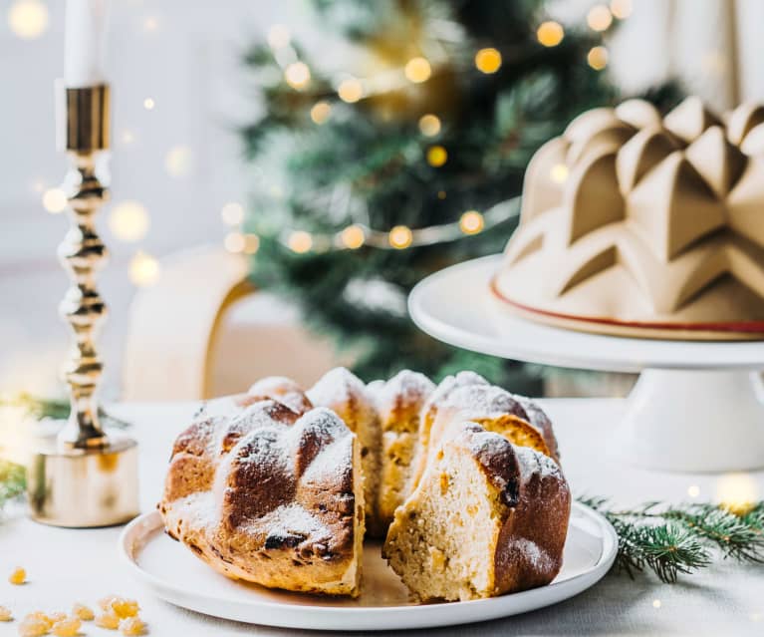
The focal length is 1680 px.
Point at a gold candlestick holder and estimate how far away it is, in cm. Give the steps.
Location: (82, 446)
Endpoints: (85, 87), (85, 526)
Size in pixels = 526 - 87 = 439 px
Real size: about 26.4 cm
Depth = focal length * real size / size in pixels = 1680 * 26.4 / 439 = 101.0 cm
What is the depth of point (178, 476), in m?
0.885
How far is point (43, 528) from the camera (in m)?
1.001
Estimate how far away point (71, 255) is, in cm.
100.6
